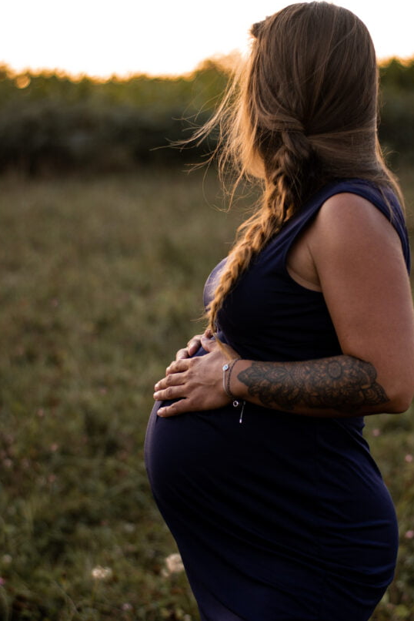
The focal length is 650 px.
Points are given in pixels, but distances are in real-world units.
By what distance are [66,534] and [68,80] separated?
50.3 ft

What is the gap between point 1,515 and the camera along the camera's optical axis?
133 inches

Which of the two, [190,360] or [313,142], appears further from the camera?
[190,360]

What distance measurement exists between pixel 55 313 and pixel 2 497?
9.13 ft

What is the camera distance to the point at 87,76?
57.1 ft

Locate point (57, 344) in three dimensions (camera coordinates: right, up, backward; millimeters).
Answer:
(-1256, -287, -5483)

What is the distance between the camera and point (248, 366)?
1468 millimetres

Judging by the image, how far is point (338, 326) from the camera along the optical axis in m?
1.31

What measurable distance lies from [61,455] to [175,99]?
1371 cm

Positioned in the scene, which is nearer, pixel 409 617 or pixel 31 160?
pixel 409 617

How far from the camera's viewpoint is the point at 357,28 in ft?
4.53

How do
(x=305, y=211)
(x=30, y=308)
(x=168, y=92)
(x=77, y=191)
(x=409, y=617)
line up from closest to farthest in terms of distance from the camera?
1. (x=305, y=211)
2. (x=409, y=617)
3. (x=30, y=308)
4. (x=77, y=191)
5. (x=168, y=92)

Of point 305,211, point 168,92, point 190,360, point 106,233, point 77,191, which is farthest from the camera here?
point 168,92

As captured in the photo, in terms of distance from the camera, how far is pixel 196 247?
7864mm

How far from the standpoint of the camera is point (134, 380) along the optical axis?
4786mm

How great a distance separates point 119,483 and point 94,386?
1.19 meters

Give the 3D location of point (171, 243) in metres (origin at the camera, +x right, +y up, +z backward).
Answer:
(-0.42, 0.81, -7.86)

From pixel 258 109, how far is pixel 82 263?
6292 mm

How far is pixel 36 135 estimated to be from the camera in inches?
503

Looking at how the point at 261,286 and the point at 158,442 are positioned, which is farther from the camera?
the point at 158,442

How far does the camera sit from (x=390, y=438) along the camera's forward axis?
4068mm

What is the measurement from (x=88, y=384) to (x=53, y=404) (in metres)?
0.35

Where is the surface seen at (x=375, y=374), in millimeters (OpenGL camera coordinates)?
(348, -131, -1317)
